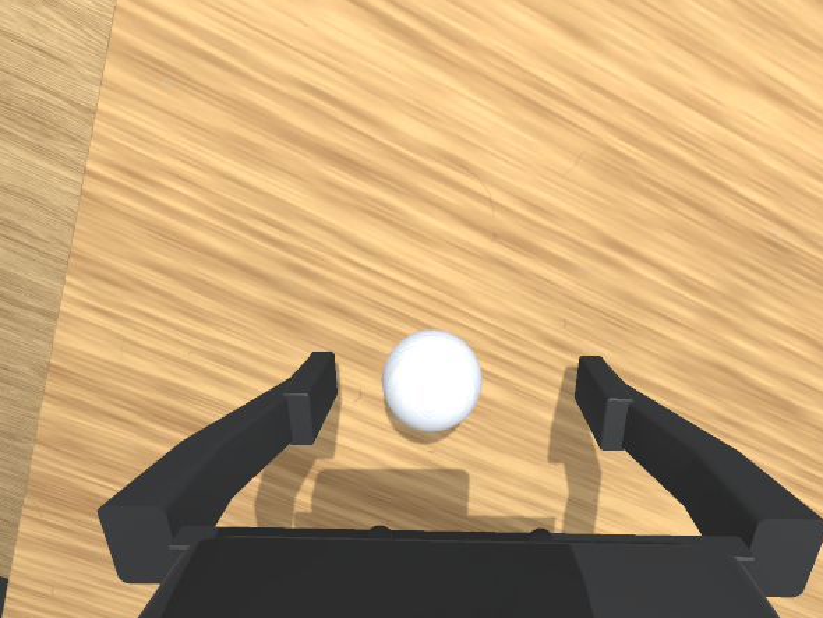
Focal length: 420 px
### With depth held fixed, what translation aligns the gripper with the spot at (760, 445) (centimeters)? Answer in a sentence.
The sideways and vertical offset from the gripper's axis to the spot at (760, 445) is 14.6 centimetres to the right and 4.4 centimetres down.

### If I wanted my jaws lined up with the ball at (431, 380), how far would I slide sideways (centimeters)? Answer in a sentence.
Compared with the fingertips, the ball at (431, 380) sits off to the side by 0.9 centimetres to the left.

### Give the fingertip-relative position of the spot at (477, 491), gripper frame. I need it in centimeters. Answer in a sentence.
In the end effector's own frame, reaching the spot at (477, 491) takes a move of 1.2 centimetres to the right, 7.3 centimetres down and 1.3 centimetres forward.

### Lateral shift needed to align the end effector with the spot at (558, 391) (centimeters)? Answer in a sentence.
I need to move sideways to line up with the spot at (558, 391), and the move is 4.7 centimetres to the right.

### In this camera frame, is the spot at (558, 391) above or below where the gripper is pointing, i.e. should it move up or down? Answer in a sentence.
In the wrist camera frame, the gripper points at the spot at (558, 391) by going down.

